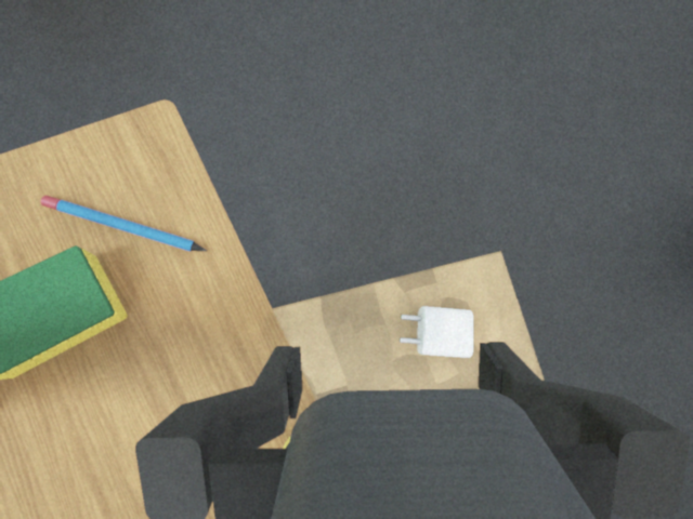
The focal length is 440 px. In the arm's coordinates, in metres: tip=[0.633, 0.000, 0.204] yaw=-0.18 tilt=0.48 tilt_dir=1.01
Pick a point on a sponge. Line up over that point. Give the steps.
Sponge: pixel (53, 309)
Spot straight below the gripper: (325, 359)
Offset right in the picture ≈ -0.190 m
Offset up in the picture ≈ 0.037 m
Picture right, in the arm's axes = (cos(yaw), sin(yaw)) = (cos(-0.18), sin(-0.18)) = (0.984, -0.179)
Picture up, in the arm's axes = (-sin(yaw), cos(yaw)) = (0.179, 0.984)
Move = offset right × picture right + offset up × picture up = -0.190 × (0.984, -0.179) + 0.037 × (0.179, 0.984) = (-0.180, 0.070) m
Goal = tip + move = (0.633, 0.000) + (-0.180, 0.070) = (0.453, 0.070) m
Length of the move = √((-0.180)² + 0.070²) = 0.193 m
Lined up before moving (within 0.02 m)? 0.193 ≥ 0.02, so no
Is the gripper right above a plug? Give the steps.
Plug: pixel (442, 332)
Spot straight below the gripper: (325, 359)
Offset right in the picture ≈ 0.094 m
Offset up in the picture ≈ 0.019 m
Picture right, in the arm's axes = (cos(yaw), sin(yaw)) = (cos(-0.18), sin(-0.18)) = (0.984, -0.179)
Picture up, in the arm's axes = (-sin(yaw), cos(yaw)) = (0.179, 0.984)
Move = offset right × picture right + offset up × picture up = 0.094 × (0.984, -0.179) + 0.019 × (0.179, 0.984) = (0.096, 0.002) m
Goal = tip + move = (0.633, 0.000) + (0.096, 0.002) = (0.729, 0.002) m
Length of the move = √(0.096² + 0.002²) = 0.096 m
Lined up (within 0.02 m)? 0.096 ≥ 0.02, so no
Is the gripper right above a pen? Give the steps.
Pen: pixel (119, 224)
Spot straight below the gripper: (325, 359)
Offset right in the picture ≈ -0.162 m
Offset up in the picture ≈ 0.106 m
Picture right, in the arm's axes = (cos(yaw), sin(yaw)) = (cos(-0.18), sin(-0.18)) = (0.984, -0.179)
Picture up, in the arm's axes = (-sin(yaw), cos(yaw)) = (0.179, 0.984)
Move = offset right × picture right + offset up × picture up = -0.162 × (0.984, -0.179) + 0.106 × (0.179, 0.984) = (-0.140, 0.133) m
Goal = tip + move = (0.633, 0.000) + (-0.140, 0.133) = (0.493, 0.133) m
Length of the move = √((-0.140)² + 0.133²) = 0.193 m
Lined up (within 0.02 m)? 0.193 ≥ 0.02, so no
